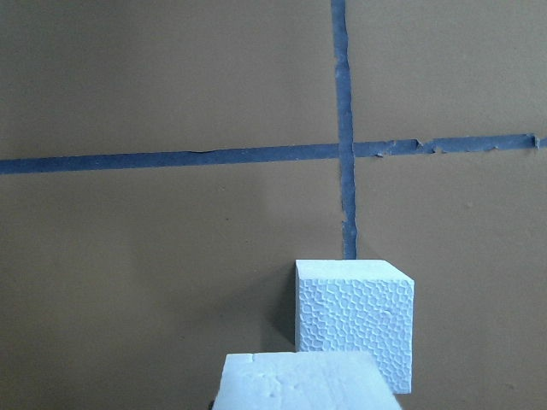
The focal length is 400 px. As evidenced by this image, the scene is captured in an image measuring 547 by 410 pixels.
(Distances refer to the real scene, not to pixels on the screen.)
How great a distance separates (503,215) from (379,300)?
0.124m

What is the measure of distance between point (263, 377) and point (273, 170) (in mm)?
146

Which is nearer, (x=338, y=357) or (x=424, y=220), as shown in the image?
(x=338, y=357)

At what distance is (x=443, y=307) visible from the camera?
0.268 metres

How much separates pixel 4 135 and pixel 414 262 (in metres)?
0.288

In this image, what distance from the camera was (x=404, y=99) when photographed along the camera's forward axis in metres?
0.264

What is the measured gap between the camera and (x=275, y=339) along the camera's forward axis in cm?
26.9

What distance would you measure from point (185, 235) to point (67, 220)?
0.261ft

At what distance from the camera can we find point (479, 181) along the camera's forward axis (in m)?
0.266

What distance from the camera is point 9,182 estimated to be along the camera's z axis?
0.266 m

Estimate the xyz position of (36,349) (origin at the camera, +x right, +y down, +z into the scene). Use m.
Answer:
(-0.161, 0.097, 0.269)

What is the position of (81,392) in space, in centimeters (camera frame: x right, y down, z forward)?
(-13.1, 12.6, 27.0)

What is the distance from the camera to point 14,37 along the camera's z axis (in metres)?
0.263

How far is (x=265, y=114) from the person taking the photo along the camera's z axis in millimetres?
265

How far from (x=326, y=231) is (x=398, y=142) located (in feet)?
0.251

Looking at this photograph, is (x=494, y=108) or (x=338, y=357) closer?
(x=338, y=357)

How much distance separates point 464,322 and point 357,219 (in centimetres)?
10.1

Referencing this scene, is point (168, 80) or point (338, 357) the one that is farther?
point (168, 80)

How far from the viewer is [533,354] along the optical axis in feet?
0.882

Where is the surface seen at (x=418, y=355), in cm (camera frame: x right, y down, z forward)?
(9.8, 10.1, 26.9)

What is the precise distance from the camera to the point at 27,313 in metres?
0.268
